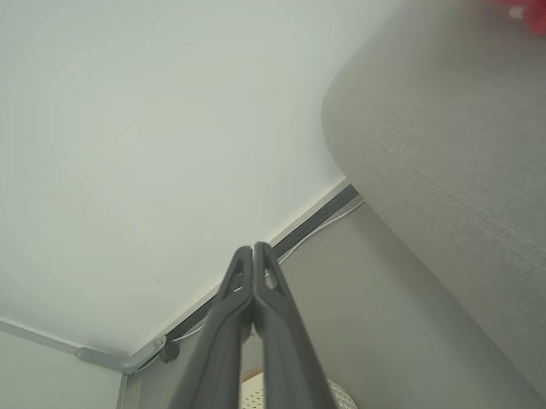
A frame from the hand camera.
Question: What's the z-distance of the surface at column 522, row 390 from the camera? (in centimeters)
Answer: The surface at column 522, row 390 sits 37.6 centimeters from the camera.

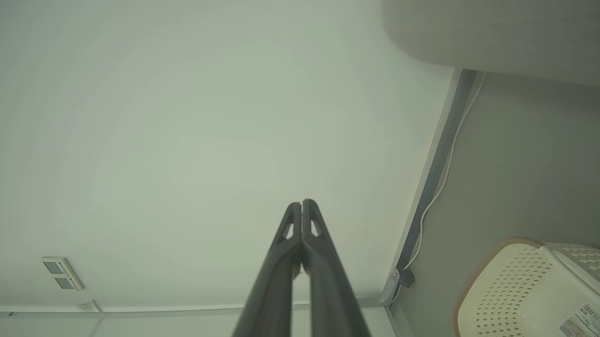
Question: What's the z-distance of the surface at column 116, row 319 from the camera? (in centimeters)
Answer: The surface at column 116, row 319 sits 81.5 centimeters from the camera.

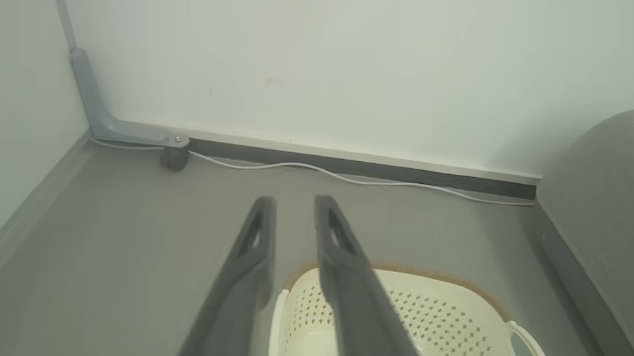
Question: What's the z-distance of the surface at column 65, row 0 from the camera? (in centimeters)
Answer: The surface at column 65, row 0 sits 56.7 centimeters from the camera.

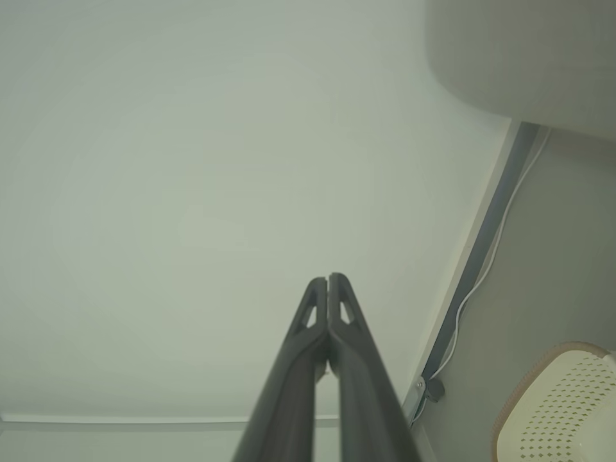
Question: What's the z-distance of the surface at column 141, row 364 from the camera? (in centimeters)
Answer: The surface at column 141, row 364 sits 78.1 centimeters from the camera.

